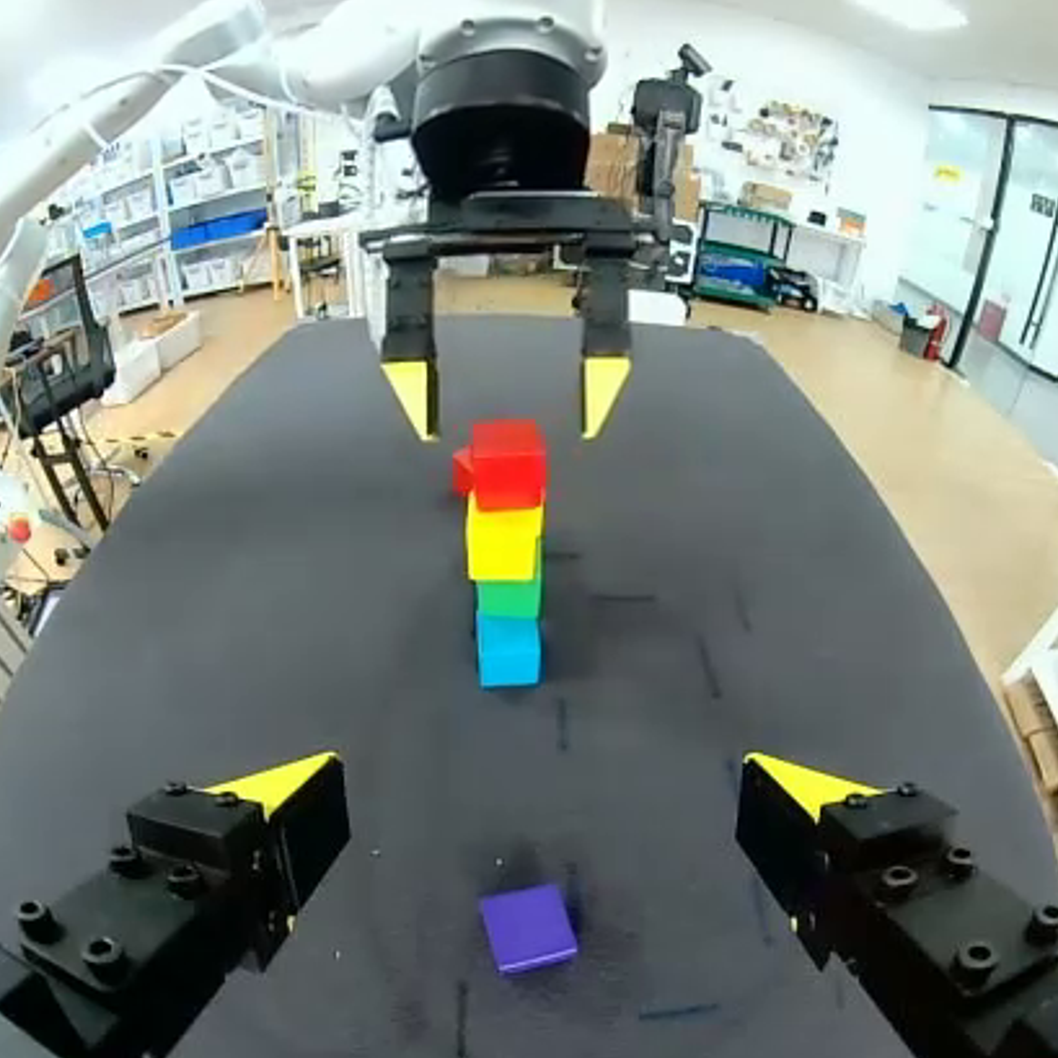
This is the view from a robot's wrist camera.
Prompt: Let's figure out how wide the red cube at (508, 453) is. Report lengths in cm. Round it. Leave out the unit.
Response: 3

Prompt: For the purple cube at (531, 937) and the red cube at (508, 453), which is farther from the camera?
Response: red cube

